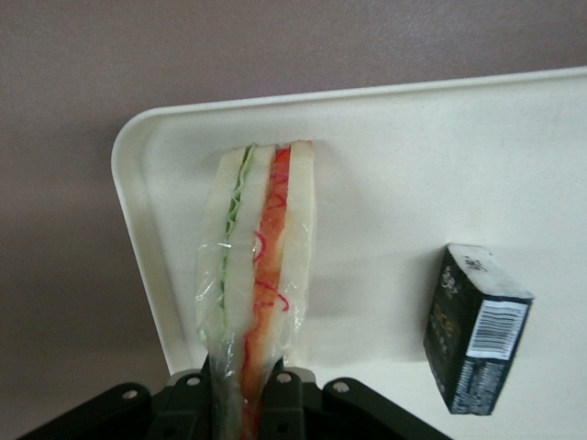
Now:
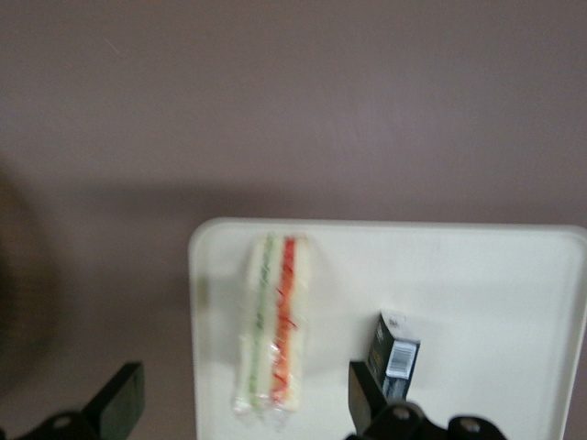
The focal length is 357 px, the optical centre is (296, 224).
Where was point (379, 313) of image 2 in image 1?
[445, 250]
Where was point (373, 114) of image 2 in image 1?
out of view
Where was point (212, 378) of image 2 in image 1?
[195, 358]
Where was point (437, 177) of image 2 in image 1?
out of view
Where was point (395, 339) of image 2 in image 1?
[486, 297]
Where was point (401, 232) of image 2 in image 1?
[483, 99]
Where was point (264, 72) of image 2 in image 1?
out of view
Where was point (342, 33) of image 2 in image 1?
out of view
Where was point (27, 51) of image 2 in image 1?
out of view
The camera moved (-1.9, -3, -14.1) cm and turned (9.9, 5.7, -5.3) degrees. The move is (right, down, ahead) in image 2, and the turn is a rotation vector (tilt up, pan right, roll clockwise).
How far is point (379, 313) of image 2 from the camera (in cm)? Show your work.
In image 1: (445, 250)
Lens distortion: small
With the camera's turn undone = (445, 250) rotated by (-9.9, -5.7, 5.3) degrees = (403, 323)
Shift in x = 403 − 379 = 24 px
Pixels from centre = 403 − 296 = 107 px
Depth = (focal length × move right − pixels from centre × move ahead) / shift = (357 × (-1.9) − 107 × (-14.1)) / 24 = (-678.3 − (-1508.7)) / 24 = 830.4 / 24 = 34.6 cm
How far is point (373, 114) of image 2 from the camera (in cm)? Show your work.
In image 1: out of view, so can't triangulate
Depth ≈ 32.0 cm
